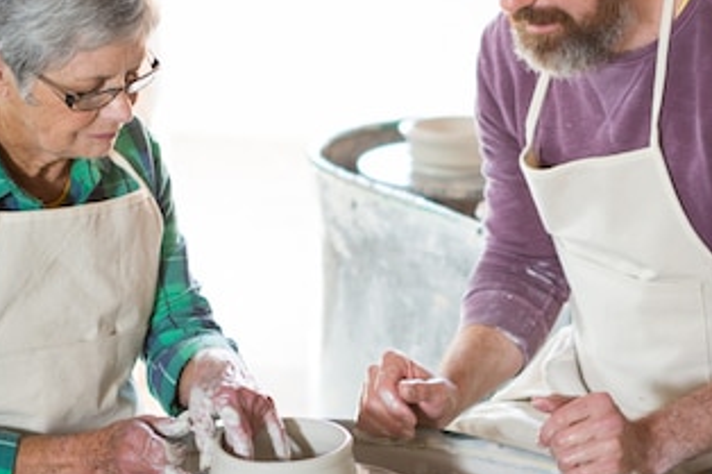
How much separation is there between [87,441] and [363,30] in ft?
15.9

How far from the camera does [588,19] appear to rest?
2.52 metres

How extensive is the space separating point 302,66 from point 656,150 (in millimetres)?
4641

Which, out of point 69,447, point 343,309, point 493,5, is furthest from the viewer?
point 493,5

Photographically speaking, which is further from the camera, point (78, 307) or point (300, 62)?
point (300, 62)

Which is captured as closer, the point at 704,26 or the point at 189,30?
the point at 704,26

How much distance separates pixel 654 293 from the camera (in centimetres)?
264

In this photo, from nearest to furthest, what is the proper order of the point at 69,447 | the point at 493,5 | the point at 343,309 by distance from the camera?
the point at 69,447 → the point at 343,309 → the point at 493,5

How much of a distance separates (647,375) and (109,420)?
0.75 meters

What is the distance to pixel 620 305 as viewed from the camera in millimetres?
2676

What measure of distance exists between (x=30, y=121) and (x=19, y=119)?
21 mm

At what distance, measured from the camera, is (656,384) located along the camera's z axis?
267cm

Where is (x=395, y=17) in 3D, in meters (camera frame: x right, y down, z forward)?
(0.15, -0.81, 6.97)

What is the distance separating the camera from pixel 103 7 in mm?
2326

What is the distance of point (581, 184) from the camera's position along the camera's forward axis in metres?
2.66

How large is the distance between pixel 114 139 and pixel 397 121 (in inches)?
69.3

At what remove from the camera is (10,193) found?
2409mm

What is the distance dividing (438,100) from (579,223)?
432 centimetres

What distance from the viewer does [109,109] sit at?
2390mm

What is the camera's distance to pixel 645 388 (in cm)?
268

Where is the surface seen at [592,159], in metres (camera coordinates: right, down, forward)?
(0.33, -0.11, 2.63)

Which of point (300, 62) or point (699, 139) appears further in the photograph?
point (300, 62)

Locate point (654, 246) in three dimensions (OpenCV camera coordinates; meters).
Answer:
(0.41, 0.01, 2.63)
